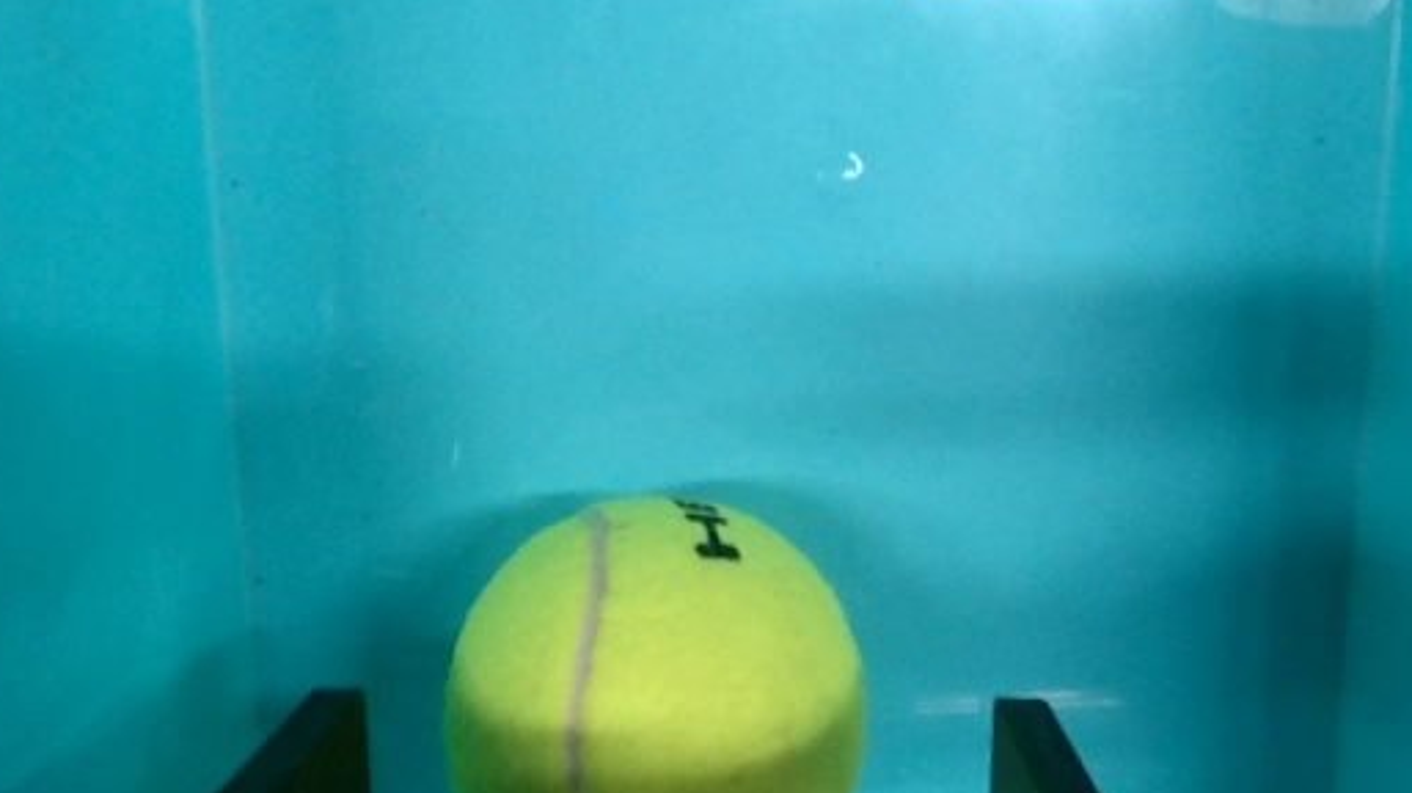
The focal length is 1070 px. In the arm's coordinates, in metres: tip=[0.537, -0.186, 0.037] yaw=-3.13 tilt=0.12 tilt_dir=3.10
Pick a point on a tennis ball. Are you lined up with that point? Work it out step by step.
Tennis ball: pixel (656, 717)
Going straight down, the gripper lands at: (688, 720)
Error right in the picture ≈ -0.005 m
Error up in the picture ≈ 0.010 m
Picture right, in the arm's axes = (cos(yaw), sin(yaw)) = (cos(-3.13), sin(-3.13)) = (-1.000, -0.012)
Picture up, in the arm's axes = (-sin(yaw), cos(yaw)) = (0.012, -1.000)
Move = error right × picture right + error up × picture up = -0.005 × (-1.000, -0.012) + 0.010 × (0.012, -1.000) = (0.005, -0.010) m
Target = tip + move = (0.537, -0.186) + (0.005, -0.010) = (0.542, -0.196) m
Distance to move = √(0.005² + (-0.010)²) = 0.011 m
Lined up (within 0.02 m)? 0.011 < 0.02, so yes
